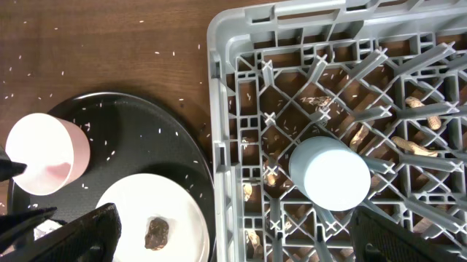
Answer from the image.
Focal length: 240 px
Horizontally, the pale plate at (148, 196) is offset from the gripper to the left.
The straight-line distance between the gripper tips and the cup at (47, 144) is 41 centimeters.
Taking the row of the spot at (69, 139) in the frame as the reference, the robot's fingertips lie below it.
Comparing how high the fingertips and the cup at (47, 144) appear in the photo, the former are lower.
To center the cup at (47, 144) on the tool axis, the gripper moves 30 centimeters left and 11 centimeters down.
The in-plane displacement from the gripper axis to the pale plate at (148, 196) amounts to 12 centimeters left and 16 centimeters down.
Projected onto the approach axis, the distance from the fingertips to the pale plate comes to 21 centimeters.
